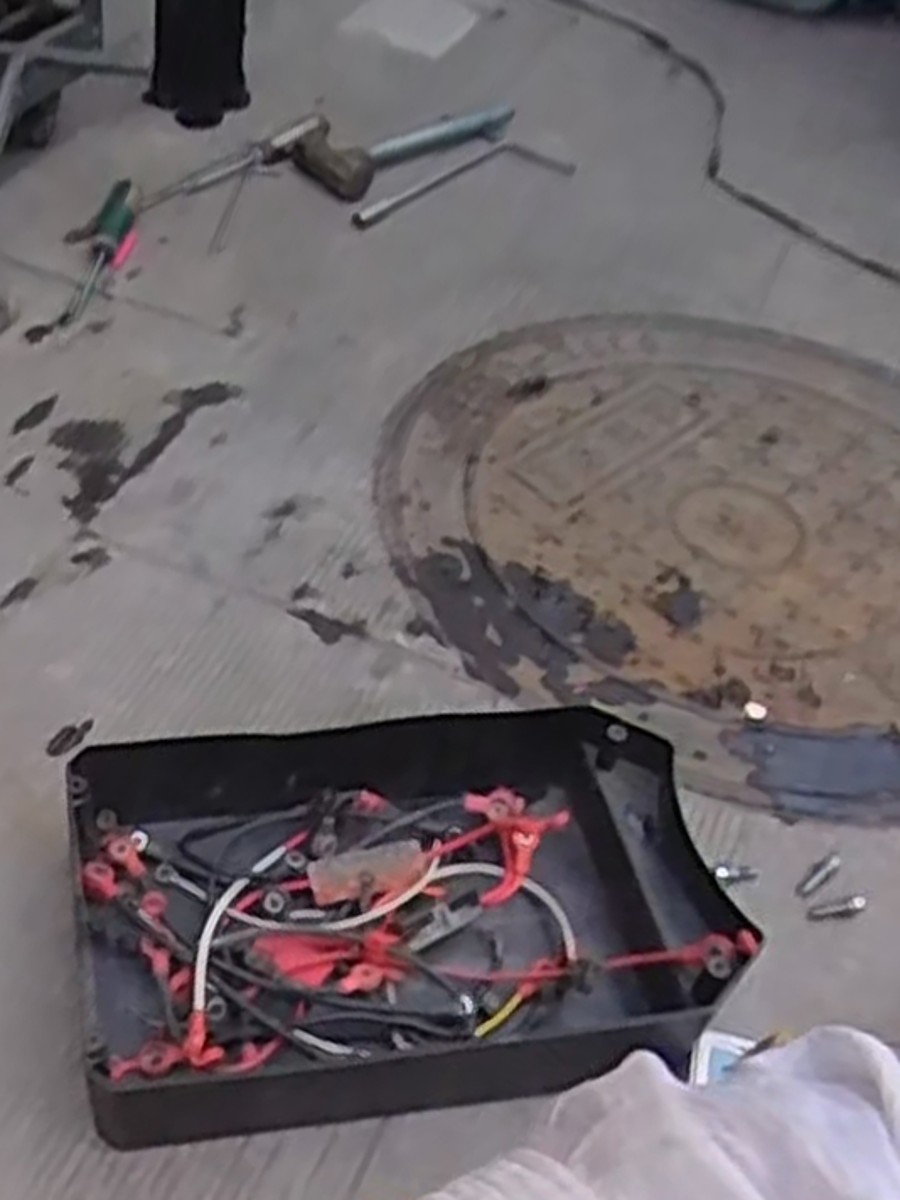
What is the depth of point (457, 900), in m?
0.708
